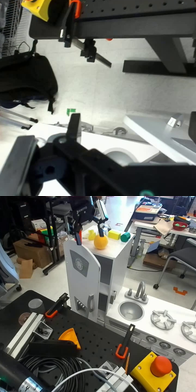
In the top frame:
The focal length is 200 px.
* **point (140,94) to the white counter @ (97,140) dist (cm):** 50
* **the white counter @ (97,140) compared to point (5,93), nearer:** white counter @ (97,140)
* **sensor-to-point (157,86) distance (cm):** 111
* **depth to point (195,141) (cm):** 15
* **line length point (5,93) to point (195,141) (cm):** 133
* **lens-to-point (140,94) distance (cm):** 115
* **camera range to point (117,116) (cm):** 119
